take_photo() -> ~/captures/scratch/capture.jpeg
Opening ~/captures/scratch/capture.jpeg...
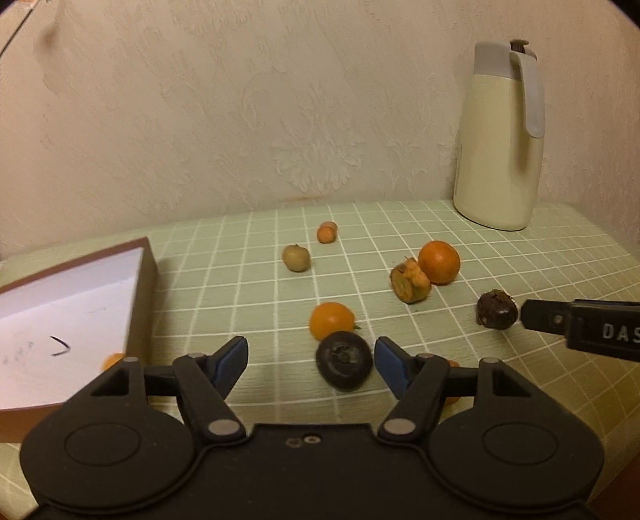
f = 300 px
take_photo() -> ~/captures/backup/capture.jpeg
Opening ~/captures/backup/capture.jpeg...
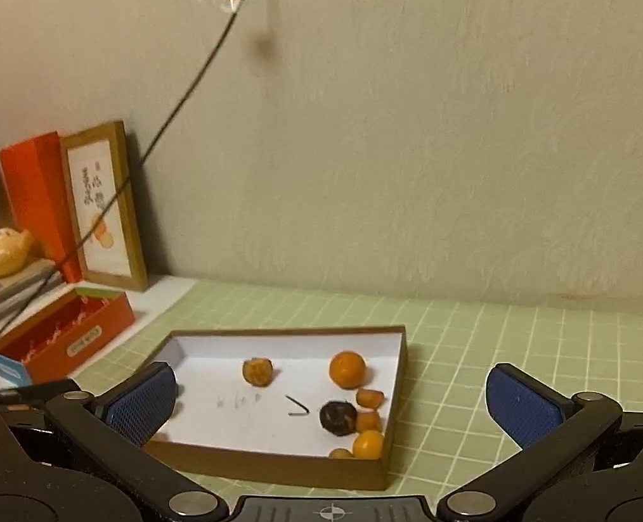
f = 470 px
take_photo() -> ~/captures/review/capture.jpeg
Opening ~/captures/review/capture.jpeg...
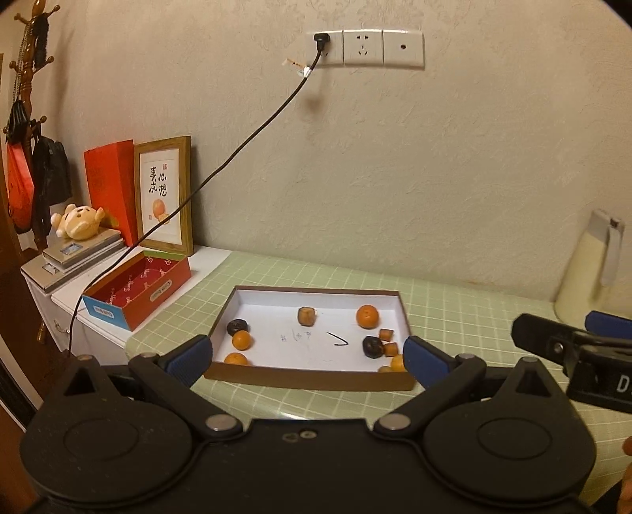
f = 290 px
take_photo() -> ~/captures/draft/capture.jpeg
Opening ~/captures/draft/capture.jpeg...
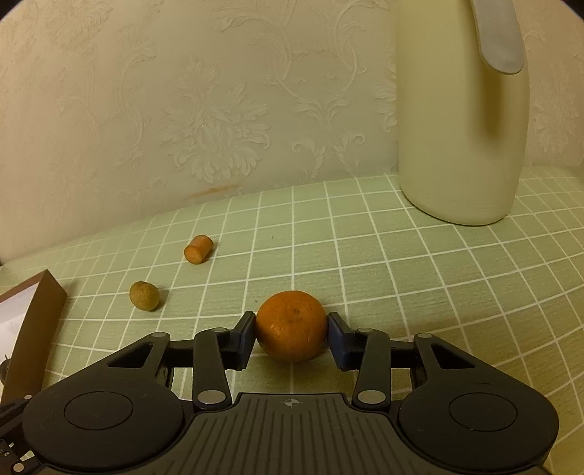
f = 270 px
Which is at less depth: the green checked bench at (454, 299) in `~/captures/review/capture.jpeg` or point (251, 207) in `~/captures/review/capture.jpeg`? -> The green checked bench at (454, 299) in `~/captures/review/capture.jpeg`.
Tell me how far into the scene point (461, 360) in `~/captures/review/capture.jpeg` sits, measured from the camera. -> 91 mm.
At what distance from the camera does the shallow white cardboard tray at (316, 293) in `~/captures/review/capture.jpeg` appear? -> 570 mm.
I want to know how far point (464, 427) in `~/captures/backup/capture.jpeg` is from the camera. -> 436 mm.
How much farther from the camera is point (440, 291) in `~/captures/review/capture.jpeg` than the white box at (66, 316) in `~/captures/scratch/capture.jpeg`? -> 383 mm.
